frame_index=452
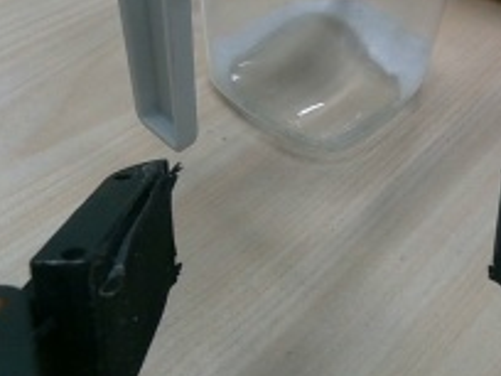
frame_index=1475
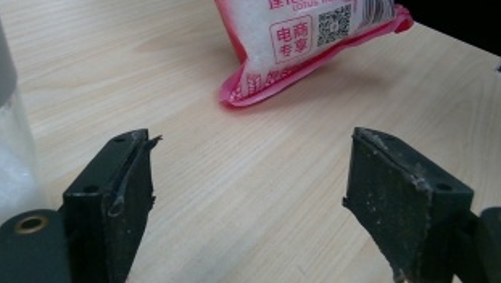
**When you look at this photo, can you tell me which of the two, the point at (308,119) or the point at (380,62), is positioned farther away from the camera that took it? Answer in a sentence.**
The more distant is the point at (380,62).

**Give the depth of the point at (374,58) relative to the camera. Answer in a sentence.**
That's 29.6 cm.

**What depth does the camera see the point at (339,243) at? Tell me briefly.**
Roughly 15.7 cm.

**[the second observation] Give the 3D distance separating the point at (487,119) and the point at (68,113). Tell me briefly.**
Best guess: 27.8 cm.

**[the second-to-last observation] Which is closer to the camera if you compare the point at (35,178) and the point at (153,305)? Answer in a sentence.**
It looks like the point at (153,305) is nearer.

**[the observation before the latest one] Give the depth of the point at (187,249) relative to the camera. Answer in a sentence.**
The point at (187,249) sits about 16.5 cm away.

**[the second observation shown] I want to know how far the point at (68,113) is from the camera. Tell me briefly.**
Roughly 17.6 cm from the viewpoint.

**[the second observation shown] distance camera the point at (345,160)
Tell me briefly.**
19.8 cm or so.

